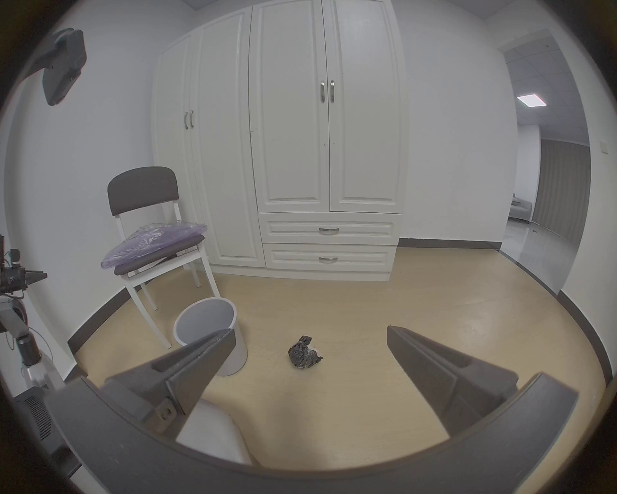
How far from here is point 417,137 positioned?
41.79 inches

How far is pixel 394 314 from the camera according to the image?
0.761 m

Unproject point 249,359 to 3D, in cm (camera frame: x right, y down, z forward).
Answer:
(-23.8, 44.8, 57.4)

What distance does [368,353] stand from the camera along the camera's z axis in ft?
1.909

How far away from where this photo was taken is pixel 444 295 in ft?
2.733

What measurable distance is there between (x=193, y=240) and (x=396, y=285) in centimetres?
112.5

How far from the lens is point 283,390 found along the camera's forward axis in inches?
18.27

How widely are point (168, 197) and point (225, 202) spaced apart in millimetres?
334

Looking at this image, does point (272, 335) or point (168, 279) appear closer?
point (272, 335)

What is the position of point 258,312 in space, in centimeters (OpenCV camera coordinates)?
(-26.0, 33.6, 82.0)

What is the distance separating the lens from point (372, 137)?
678 mm

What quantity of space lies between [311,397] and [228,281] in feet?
2.909

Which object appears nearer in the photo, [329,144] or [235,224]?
[329,144]

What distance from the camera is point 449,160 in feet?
3.536

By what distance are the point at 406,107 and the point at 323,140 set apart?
450mm

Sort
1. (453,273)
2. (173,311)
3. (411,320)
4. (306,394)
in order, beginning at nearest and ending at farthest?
(306,394) → (411,320) → (173,311) → (453,273)

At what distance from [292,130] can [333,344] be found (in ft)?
3.267

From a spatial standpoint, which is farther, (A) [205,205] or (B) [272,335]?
(A) [205,205]

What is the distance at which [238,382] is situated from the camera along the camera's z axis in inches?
18.86

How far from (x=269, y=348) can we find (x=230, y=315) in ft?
0.711

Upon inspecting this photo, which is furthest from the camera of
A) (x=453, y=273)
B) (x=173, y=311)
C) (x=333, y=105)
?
(x=453, y=273)

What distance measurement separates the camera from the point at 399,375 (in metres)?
0.477

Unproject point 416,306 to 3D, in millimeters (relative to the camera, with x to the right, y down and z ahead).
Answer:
(596, 320, 793)
